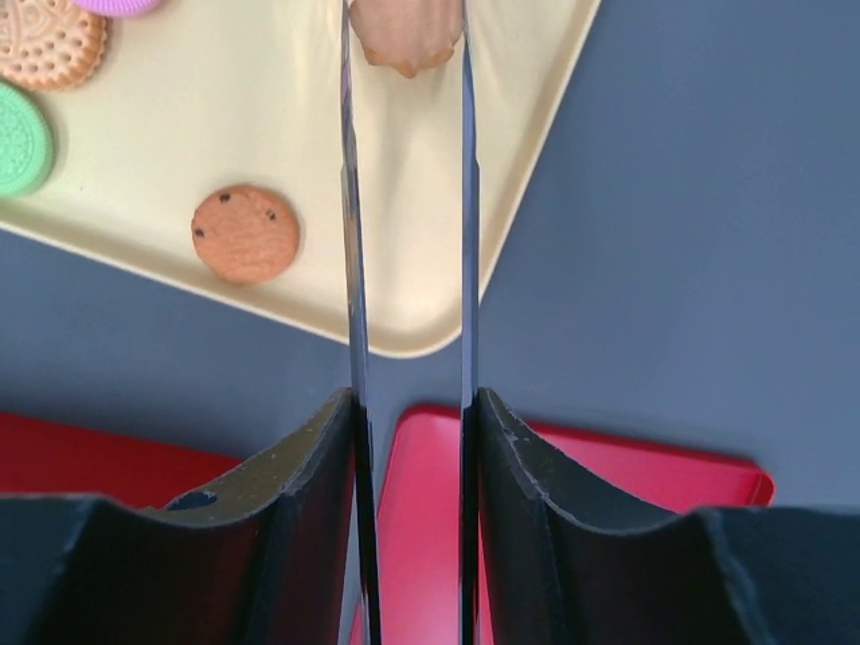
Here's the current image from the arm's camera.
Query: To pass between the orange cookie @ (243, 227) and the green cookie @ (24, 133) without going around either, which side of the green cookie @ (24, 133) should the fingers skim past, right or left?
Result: right
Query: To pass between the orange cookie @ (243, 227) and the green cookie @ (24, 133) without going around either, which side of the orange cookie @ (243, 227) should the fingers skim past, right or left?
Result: left
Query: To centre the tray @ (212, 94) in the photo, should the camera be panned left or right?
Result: left
